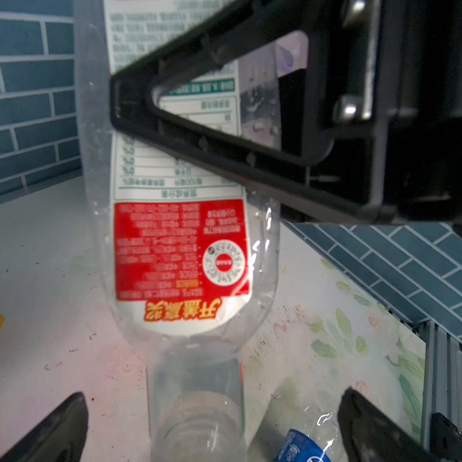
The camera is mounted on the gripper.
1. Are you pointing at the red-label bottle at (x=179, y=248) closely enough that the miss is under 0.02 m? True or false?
false
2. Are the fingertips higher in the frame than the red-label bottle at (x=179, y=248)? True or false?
False.
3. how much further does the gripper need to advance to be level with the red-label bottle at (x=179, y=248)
Something like 0.020 m.
